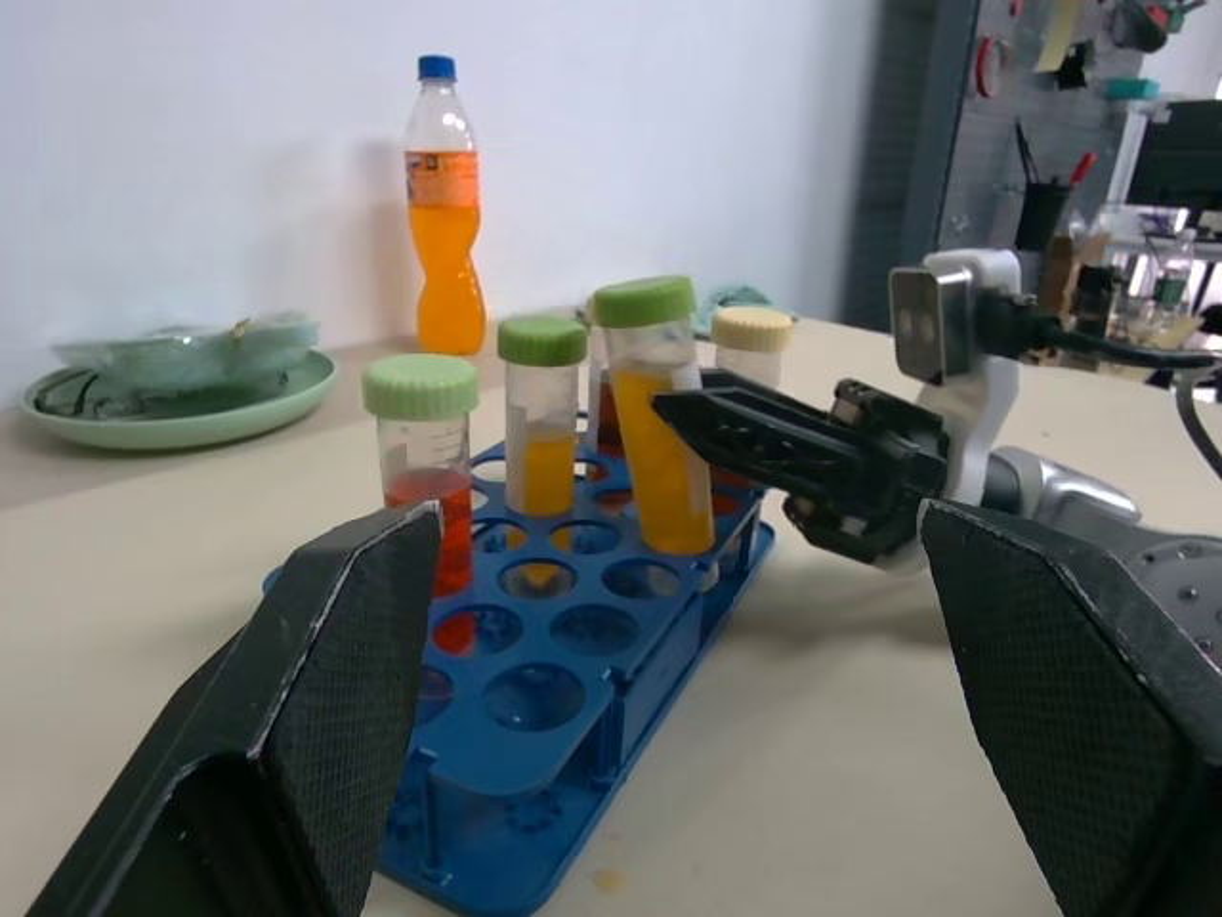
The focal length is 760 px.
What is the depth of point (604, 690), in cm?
20.8
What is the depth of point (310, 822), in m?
0.061
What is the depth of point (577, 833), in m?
0.212
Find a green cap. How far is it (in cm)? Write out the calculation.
Pixel: (413, 386)
Edge pixels: (363, 386), (476, 386)
Size in pixels = 476 - 363 = 113 px
Physical size: about 3.3 cm
Depth = focal length * physical size / size in pixels = 760 * 3.3 / 113 = 22.2 cm
